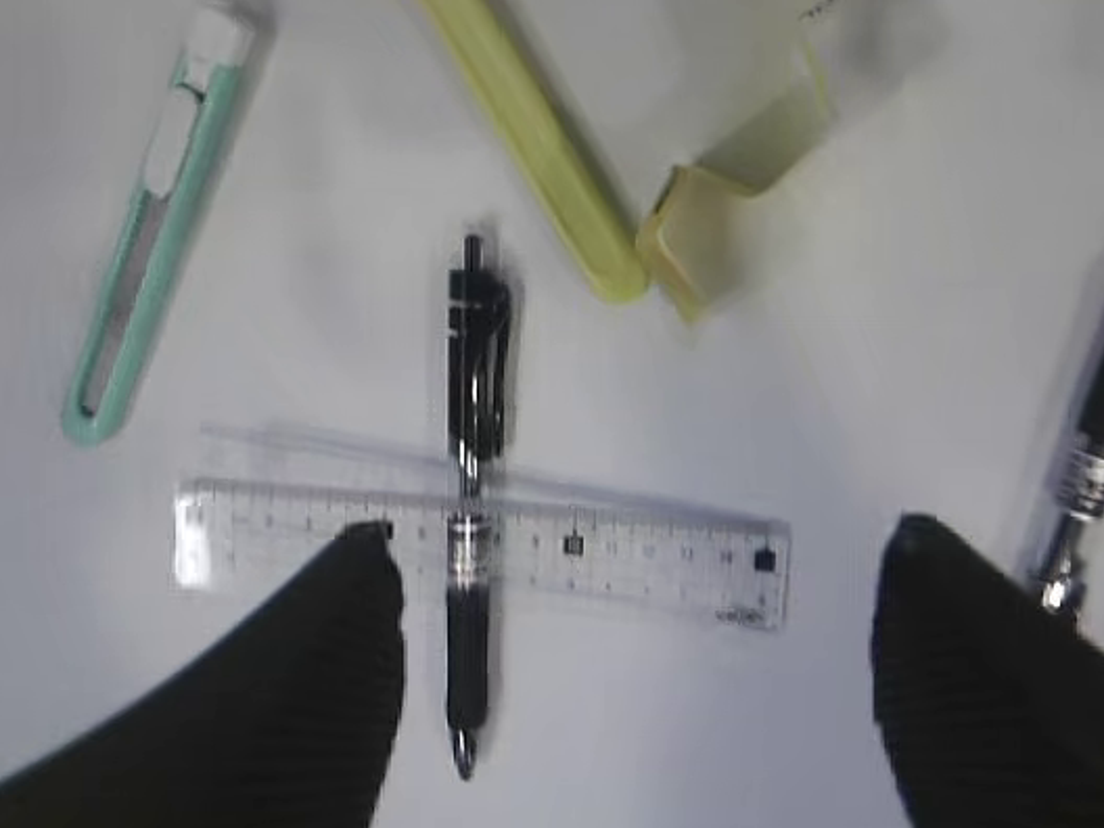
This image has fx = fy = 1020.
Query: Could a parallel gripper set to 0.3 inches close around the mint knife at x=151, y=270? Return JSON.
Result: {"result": false}
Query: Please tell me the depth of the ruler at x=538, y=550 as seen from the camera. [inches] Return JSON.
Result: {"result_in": 10.7}
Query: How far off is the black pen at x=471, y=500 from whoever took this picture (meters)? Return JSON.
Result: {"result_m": 0.272}
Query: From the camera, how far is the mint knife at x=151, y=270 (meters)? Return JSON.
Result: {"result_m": 0.286}
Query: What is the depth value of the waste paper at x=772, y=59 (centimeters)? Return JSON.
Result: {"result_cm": 25.0}
